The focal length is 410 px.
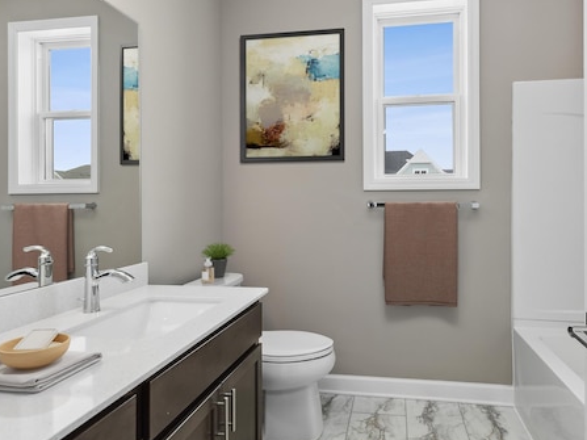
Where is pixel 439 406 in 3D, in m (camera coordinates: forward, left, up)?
(2.35, -0.85, -1.08)

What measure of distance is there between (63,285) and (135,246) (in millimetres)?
440

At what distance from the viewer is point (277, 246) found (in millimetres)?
2701

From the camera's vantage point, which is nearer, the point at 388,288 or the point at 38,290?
the point at 38,290

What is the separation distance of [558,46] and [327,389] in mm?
2473

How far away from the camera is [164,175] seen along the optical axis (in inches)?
85.6

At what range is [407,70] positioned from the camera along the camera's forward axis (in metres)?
2.54

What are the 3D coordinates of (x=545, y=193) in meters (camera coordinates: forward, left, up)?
(2.25, -1.47, 0.15)

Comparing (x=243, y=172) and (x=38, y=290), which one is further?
(x=243, y=172)

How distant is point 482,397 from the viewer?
236 centimetres

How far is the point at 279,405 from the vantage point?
83.0 inches

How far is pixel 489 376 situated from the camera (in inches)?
93.2

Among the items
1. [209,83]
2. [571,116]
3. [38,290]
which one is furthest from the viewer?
[209,83]

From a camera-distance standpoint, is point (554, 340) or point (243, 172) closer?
point (554, 340)

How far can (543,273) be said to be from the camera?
2.26 metres

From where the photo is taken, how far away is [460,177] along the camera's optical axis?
240 cm

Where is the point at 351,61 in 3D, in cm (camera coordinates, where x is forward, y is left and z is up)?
(252, -36, 99)

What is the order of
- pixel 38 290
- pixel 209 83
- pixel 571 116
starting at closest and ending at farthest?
pixel 38 290 < pixel 571 116 < pixel 209 83

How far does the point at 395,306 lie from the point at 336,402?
2.17 ft

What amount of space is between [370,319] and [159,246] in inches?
51.5

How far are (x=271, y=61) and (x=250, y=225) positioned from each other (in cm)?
106

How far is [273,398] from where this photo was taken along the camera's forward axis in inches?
83.9

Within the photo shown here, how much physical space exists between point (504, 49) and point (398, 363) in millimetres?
1986
